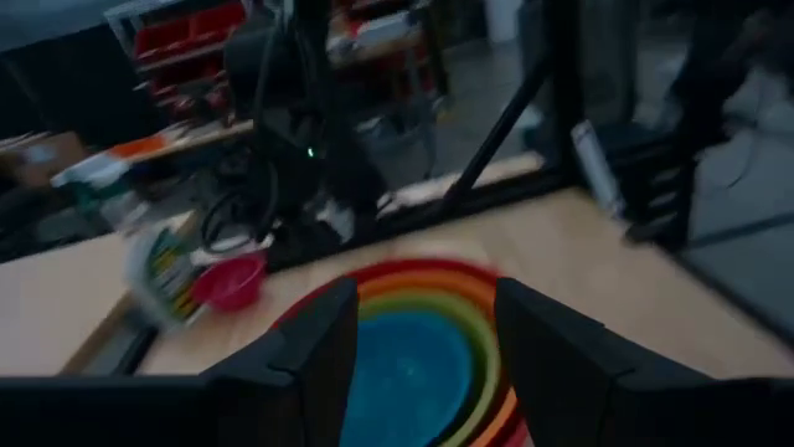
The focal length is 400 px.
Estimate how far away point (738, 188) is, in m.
1.912
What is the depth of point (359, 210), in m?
0.698
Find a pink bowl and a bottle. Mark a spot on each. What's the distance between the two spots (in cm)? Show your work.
Pink bowl: pixel (230, 282), depth ~ 65.9 cm
Bottle: pixel (155, 266), depth ~ 58.7 cm
Gap in the image plane ~ 8.7 cm
Depth gap = 65.9 - 58.7 = 7.2 cm
Distance = sqrt(gap in the image plane**2 + depth gap**2) = sqrt(8.7**2 + 7.2**2) = 11.3 cm
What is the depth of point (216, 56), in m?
3.554
